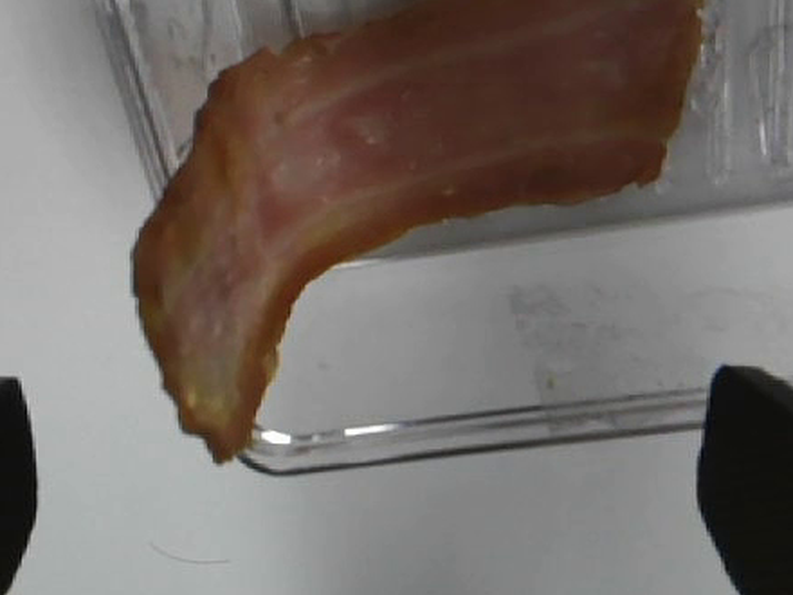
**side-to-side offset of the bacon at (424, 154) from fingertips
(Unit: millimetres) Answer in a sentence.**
The side-to-side move that centers the gripper on the bacon at (424, 154) is 12 mm to the right.

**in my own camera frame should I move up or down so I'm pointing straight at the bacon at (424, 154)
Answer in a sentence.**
Pointing the TCP at the bacon at (424, 154) means moving it in the image up.

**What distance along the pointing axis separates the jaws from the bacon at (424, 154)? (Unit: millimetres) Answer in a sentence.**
Along the gripper's pointing direction, the bacon at (424, 154) lies ahead of the fingertips by 58 mm.

